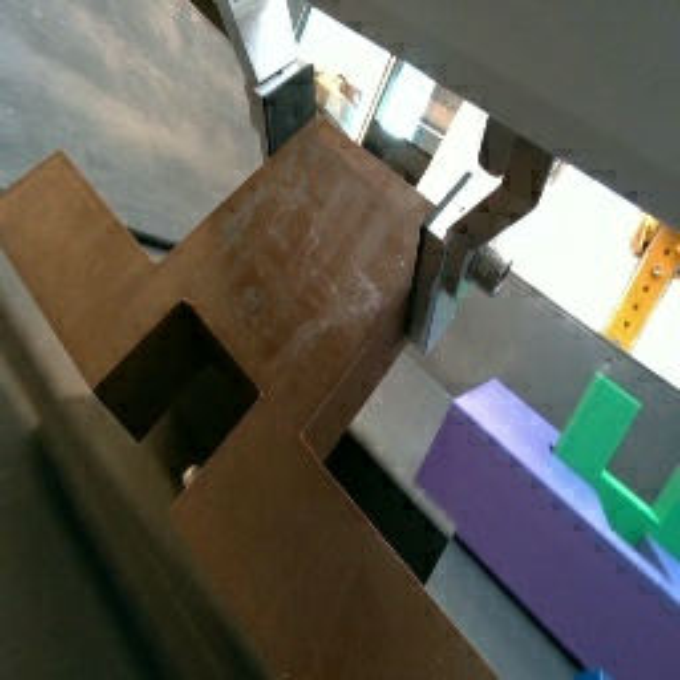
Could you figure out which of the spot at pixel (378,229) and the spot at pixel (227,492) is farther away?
spot at pixel (378,229)
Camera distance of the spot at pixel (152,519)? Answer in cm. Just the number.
13.0
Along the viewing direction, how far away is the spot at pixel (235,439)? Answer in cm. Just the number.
9.4
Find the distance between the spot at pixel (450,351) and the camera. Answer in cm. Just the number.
54.7
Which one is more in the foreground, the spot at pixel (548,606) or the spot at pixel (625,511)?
spot at pixel (548,606)
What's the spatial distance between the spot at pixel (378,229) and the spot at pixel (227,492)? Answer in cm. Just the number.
6.8
